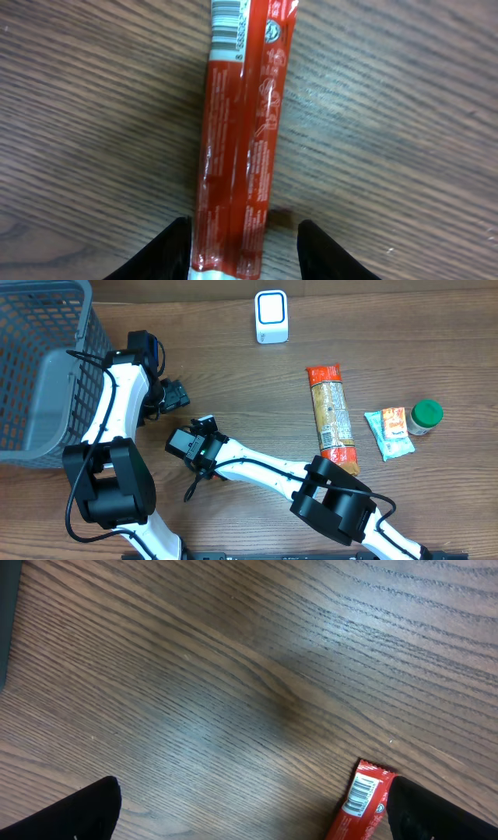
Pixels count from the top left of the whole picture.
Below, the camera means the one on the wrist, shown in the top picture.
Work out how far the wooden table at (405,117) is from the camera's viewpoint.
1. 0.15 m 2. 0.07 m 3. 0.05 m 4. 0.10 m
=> 4.
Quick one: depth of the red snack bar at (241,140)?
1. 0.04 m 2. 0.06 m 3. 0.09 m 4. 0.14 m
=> 3.
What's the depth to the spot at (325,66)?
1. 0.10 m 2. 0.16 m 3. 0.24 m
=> 1.
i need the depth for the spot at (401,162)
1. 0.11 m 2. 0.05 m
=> 1.
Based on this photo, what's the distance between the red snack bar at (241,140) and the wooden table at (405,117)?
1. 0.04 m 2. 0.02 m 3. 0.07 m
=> 3.
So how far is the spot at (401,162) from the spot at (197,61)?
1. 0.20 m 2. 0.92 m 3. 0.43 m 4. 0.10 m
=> 4.
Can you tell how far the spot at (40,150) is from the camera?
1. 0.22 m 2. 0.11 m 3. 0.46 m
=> 2.
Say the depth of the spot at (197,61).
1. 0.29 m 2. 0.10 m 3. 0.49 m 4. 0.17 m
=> 2.
